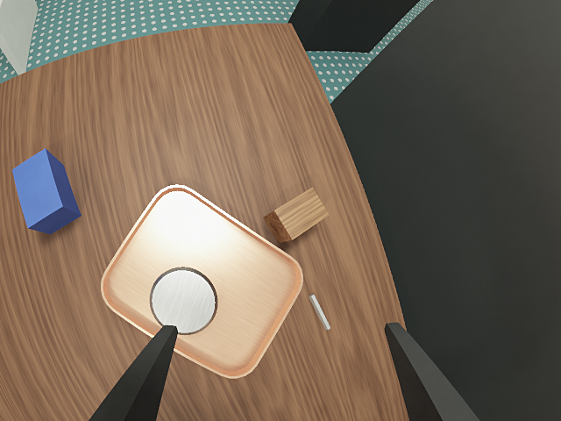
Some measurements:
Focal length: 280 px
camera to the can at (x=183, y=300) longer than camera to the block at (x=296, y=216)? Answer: No.
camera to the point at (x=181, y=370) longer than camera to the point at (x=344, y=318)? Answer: No.
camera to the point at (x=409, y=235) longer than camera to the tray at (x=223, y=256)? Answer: Yes.
